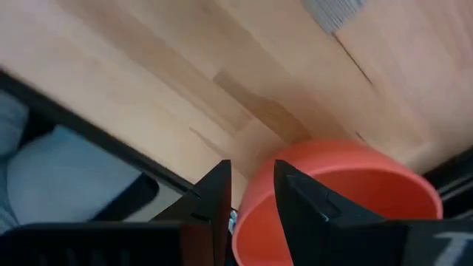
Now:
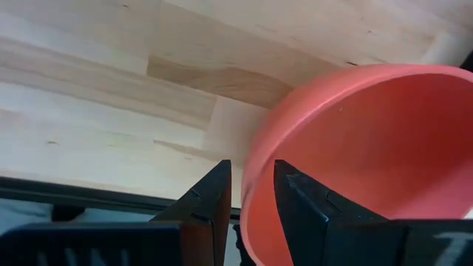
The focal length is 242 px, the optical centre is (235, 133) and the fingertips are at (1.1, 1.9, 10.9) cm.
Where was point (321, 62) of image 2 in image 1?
[338, 125]
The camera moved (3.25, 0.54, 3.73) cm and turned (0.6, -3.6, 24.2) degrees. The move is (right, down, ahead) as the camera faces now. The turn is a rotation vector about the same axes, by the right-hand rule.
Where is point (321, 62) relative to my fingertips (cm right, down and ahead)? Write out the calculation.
Match in image 1: (338, 125)
Lens distortion: small
With the camera's turn undone = (338, 125) rotated by (-0.6, 3.6, -24.2) degrees = (344, 81)
Shift in x = 344 - 321 = 23 px
Pixels from centre = 344 - 235 = 109 px
Depth = (focal length * move right - pixels from centre * move ahead) / shift = (242 * 3.25 - 109 * 3.73) / 23 = (786.5 - 406.57) / 23 = 379.93 / 23 = 16.5 cm
Right of the camera = (x - centre x) * depth / focal length = (321 - 235) * 16.5 / 242 = 5.9 cm
Down from the camera = (y - centre y) * depth / focal length = (62 - 133) * 16.5 / 242 = -4.8 cm
From the fingertips = (right, down, depth) - fingertips = (5.9, -4.8, 16.5) - (1.1, 1.9, 10.9) = (4.8, -6.7, 5.6) cm
Would closing now pinch that exact spot? no
